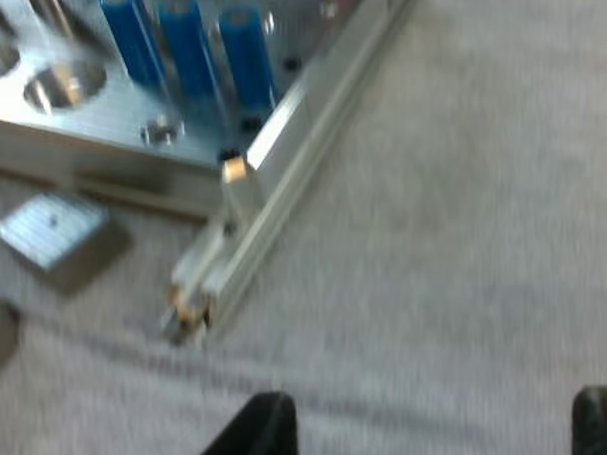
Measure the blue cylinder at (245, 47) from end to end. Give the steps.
True size: about 4.9 cm
Edges: (237, 8), (258, 108)
Size in pixels = sqrt((258 - 237)^2 + (108 - 8)^2) = 102 px
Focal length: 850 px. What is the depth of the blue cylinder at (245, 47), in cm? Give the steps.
Distance = focal length * true size / size in pixels = 850 * 4.9 / 102 = 40.8 cm
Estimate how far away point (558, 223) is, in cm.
41.7
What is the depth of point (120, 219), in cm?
43.5
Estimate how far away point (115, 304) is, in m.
0.40
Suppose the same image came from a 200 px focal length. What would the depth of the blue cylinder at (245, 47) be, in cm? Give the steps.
Distance = focal length * true size / size in pixels = 200 * 4.9 / 102 = 9.6 cm
